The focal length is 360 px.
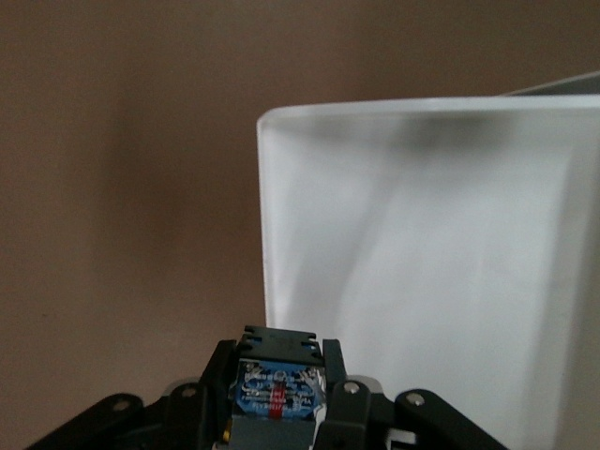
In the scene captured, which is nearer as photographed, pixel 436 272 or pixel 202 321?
pixel 436 272

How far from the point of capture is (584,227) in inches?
10.36

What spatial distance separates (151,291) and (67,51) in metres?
0.274

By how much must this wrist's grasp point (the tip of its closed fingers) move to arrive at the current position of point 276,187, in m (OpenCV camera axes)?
(-0.009, -0.089, 0.110)

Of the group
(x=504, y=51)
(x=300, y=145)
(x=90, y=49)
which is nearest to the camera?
(x=300, y=145)

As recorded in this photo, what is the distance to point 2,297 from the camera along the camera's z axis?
1.403ft

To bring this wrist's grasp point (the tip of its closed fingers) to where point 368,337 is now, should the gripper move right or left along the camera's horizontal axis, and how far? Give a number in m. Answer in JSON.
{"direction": "right", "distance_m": 0.064}

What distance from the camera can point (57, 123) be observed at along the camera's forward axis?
386 mm

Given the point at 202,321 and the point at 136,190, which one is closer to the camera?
the point at 136,190

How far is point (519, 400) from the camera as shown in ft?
1.001

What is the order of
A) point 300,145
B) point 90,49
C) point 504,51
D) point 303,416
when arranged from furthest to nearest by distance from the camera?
point 504,51 > point 90,49 > point 300,145 > point 303,416

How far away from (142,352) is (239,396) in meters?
0.394

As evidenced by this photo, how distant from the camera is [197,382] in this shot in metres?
0.121

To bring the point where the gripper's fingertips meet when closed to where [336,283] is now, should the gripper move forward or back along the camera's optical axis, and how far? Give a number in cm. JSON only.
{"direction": "forward", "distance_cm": 12.5}

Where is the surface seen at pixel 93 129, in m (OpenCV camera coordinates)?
(-0.227, -0.105, 0.390)

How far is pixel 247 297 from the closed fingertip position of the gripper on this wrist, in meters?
0.288

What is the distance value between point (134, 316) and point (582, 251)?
463 mm

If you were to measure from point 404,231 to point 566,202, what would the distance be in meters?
0.115

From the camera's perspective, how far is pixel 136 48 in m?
0.373

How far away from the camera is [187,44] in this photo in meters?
0.375

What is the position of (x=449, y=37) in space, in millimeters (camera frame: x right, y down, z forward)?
(160, -205, 389)

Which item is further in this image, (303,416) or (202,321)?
(202,321)

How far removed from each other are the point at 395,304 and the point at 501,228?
3.73 inches

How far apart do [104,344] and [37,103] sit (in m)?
0.288

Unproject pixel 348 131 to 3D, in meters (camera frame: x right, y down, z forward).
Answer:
(0.032, -0.065, 0.249)

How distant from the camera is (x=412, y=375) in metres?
0.292

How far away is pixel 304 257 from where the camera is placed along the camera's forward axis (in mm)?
293
